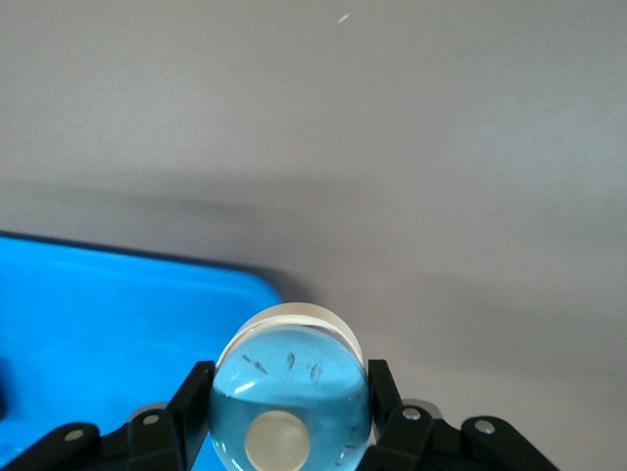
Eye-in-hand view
How far from the camera would you say point column 31, row 19 is? I need it in metres. Just the number.
0.288
How far back from the lens is point column 281, row 50? I need it in metres. Just the number.
0.256
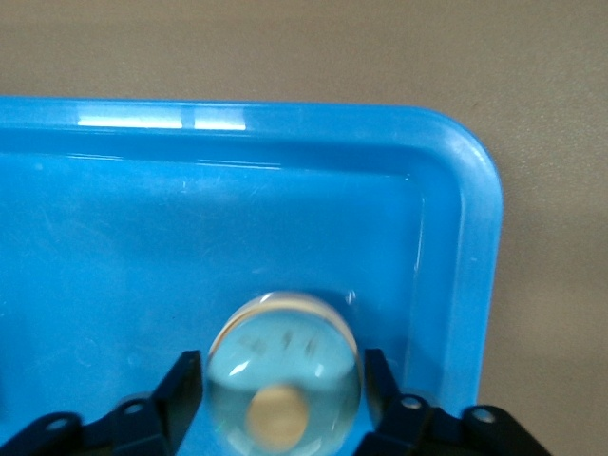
How far from the camera would you say point column 566, row 59 is? I need it in metres. Just the number.
0.145
How far back from the lens is point column 30, row 84? I need it in metres. Just the number.
0.194
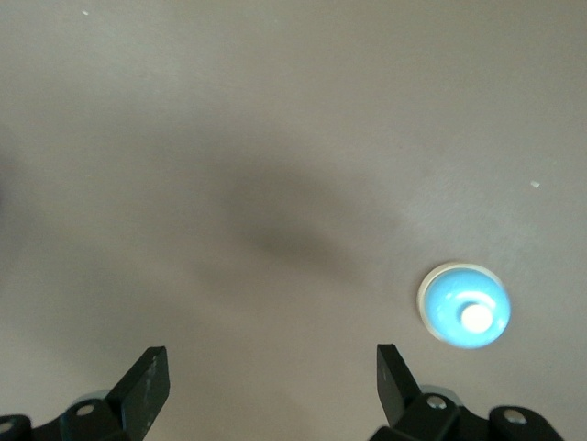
How far from the camera would you say point column 234, row 229 is? I need it in metres. Just the number.
0.306
How far back from the lens is point column 492, row 209? I need it in metres. Just the number.
0.269
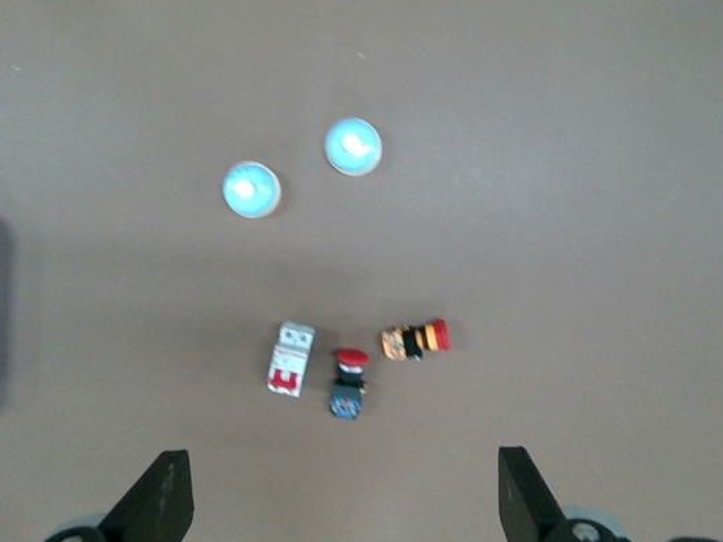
How far from the camera would you say point column 119, row 416 is? I need it in metres. Just the number.
0.671
How far back from the lens is point column 166, row 180? I need it in metres. Just the number.
0.630
